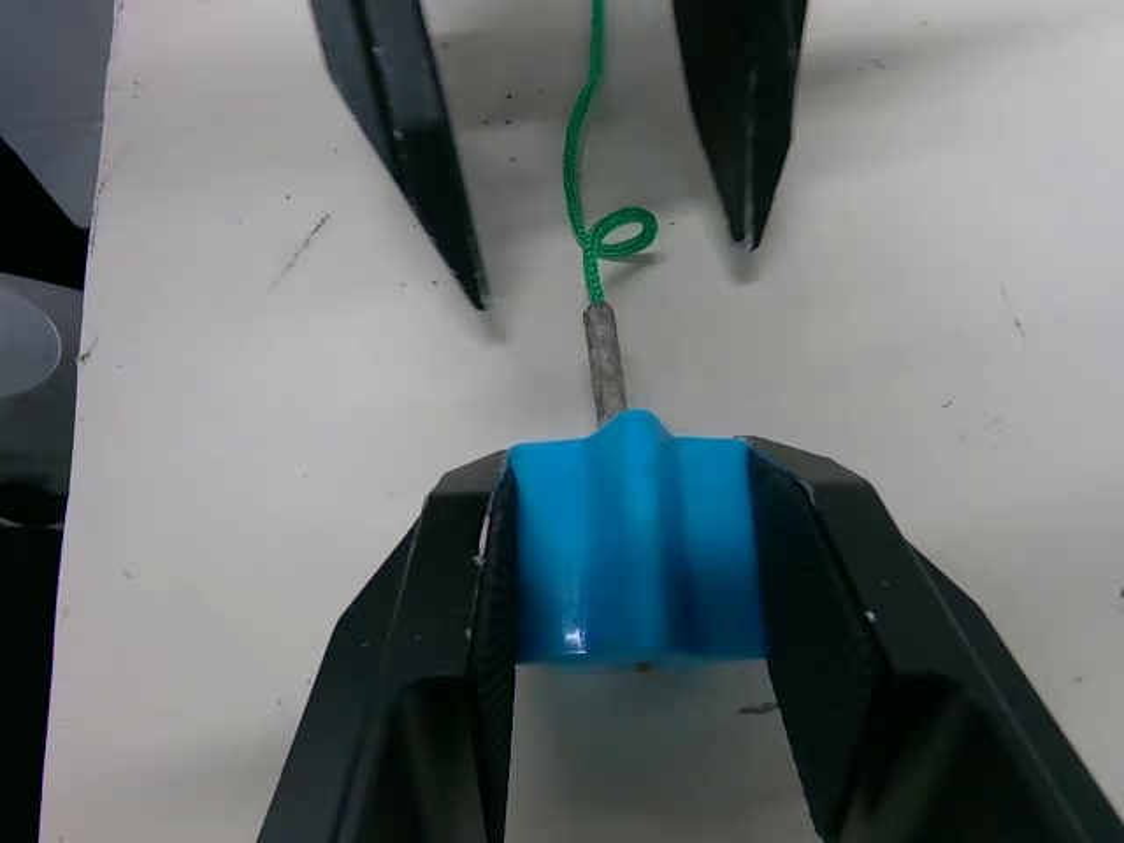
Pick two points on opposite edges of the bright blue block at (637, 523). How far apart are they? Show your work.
Actual size ~ 3.1 cm
Endpoints: (633, 411), (642, 664)
Apparent size = sqrt((642 - 633)**2 + (664 - 411)**2) = 253 px
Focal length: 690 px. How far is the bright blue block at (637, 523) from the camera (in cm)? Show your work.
Depth = focal length * actual size / apparent size = 690 * 3.1 / 253 = 8.5 cm
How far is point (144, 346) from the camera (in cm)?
13.0
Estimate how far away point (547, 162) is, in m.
0.142
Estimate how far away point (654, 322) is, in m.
0.126
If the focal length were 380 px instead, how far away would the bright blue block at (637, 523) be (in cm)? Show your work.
Depth = focal length * actual size / apparent size = 380 * 3.1 / 253 = 4.7 cm
